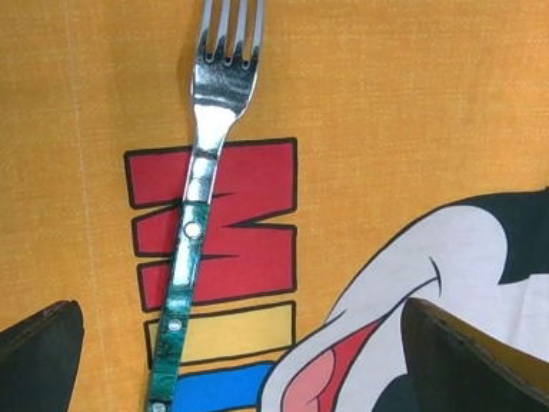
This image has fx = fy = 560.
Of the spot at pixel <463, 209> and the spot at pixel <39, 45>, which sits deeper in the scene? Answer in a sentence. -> I'd go with the spot at pixel <463, 209>.
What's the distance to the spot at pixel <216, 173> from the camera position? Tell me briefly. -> About 23.9 centimeters from the camera.
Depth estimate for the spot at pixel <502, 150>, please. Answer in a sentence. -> Its depth is about 28.6 centimeters.
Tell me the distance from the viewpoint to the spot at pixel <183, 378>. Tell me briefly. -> Approximately 26.7 centimeters.
